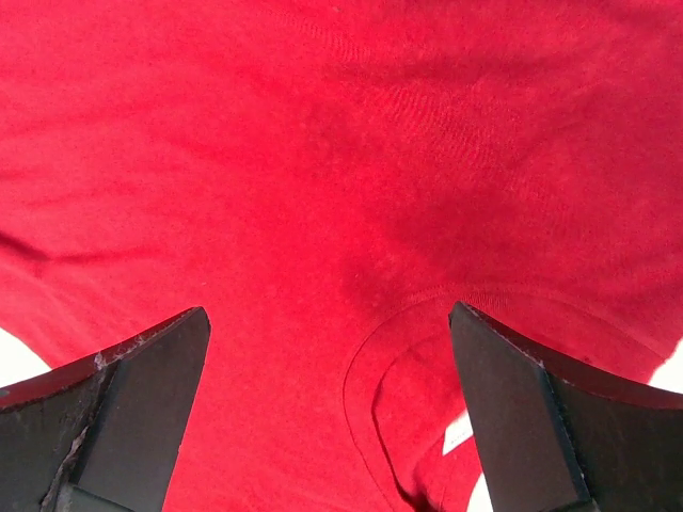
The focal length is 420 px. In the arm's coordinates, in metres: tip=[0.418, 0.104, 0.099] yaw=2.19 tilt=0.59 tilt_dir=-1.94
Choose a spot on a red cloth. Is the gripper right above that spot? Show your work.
Red cloth: at (323, 173)
Going straight down, the gripper lands at: (379, 249)
Error right in the image ≈ -0.027 m
Error up in the image ≈ 0.036 m
Image right, in the arm's axes = (cos(yaw), sin(yaw)) = (cos(2.19), sin(2.19)) = (-0.580, 0.814)
Image up, in the arm's axes = (-sin(yaw), cos(yaw)) = (-0.814, -0.580)
Move = error right * image right + error up * image up = -0.027 * (-0.580, 0.814) + 0.036 * (-0.814, -0.580) = (-0.014, -0.043) m
New position = tip + move = (0.418, 0.104) + (-0.014, -0.043) = (0.404, 0.061) m
Distance to move = sqrt((-0.014)^2 + (-0.043)^2) = 0.045 m
Lined up (within 0.02 m)? 0.045 >= 0.02, so no
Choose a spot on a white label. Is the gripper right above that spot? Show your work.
White label: at (459, 431)
Going straight down, the gripper lands at: (379, 249)
Error right in the image ≈ 0.047 m
Error up in the image ≈ -0.105 m
Image right, in the arm's axes = (cos(yaw), sin(yaw)) = (cos(2.19), sin(2.19)) = (-0.580, 0.814)
Image up, in the arm's axes = (-sin(yaw), cos(yaw)) = (-0.814, -0.580)
Move = error right * image right + error up * image up = 0.047 * (-0.580, 0.814) + (-0.105) * (-0.814, -0.580) = (0.058, 0.099) m
New position = tip + move = (0.418, 0.104) + (0.058, 0.099) = (0.476, 0.203) m
Distance to move = sqrt(0.058^2 + 0.099^2) = 0.115 m
Lined up (within 0.02 m)? 0.115 >= 0.02, so no
